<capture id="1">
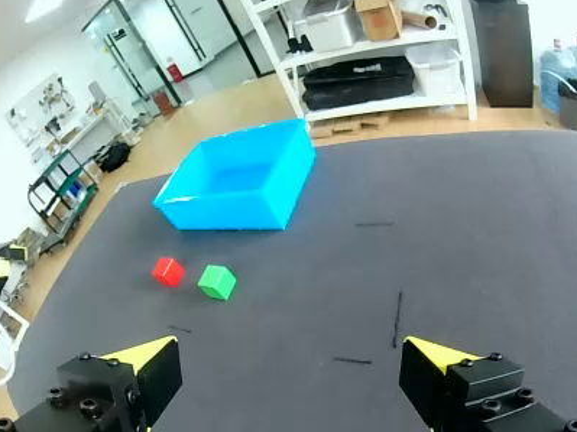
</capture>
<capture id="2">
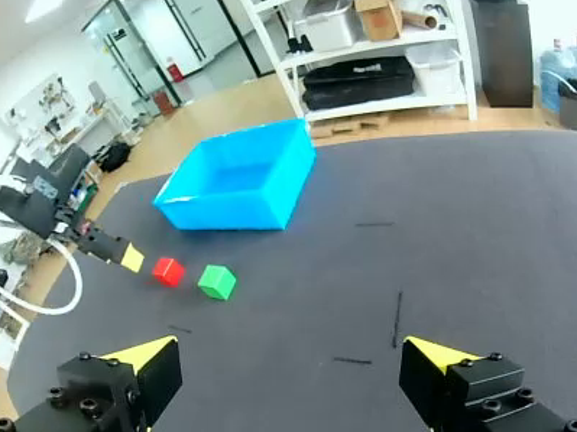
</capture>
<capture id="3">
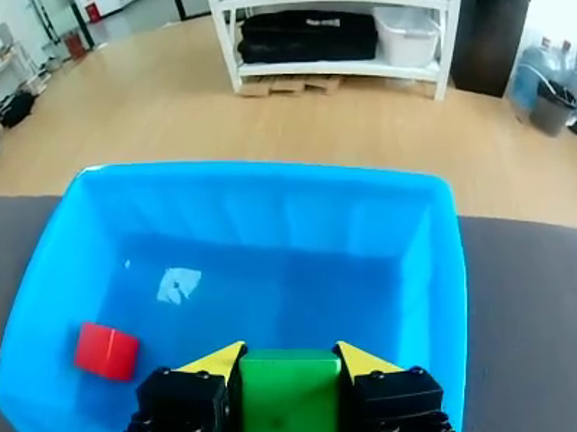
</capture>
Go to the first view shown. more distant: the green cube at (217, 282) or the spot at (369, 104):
the spot at (369, 104)
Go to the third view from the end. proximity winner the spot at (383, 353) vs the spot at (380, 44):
the spot at (383, 353)
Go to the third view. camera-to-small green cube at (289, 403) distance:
0.08 m
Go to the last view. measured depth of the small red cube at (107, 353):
0.14 m
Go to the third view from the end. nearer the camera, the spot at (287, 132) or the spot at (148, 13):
the spot at (287, 132)
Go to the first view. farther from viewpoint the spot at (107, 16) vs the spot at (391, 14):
the spot at (107, 16)
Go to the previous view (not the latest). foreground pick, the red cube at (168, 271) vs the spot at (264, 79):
the red cube at (168, 271)
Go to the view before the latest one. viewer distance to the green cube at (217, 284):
0.35 m
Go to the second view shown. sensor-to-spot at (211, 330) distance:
0.34 m
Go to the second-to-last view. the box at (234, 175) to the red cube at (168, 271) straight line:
0.23 m
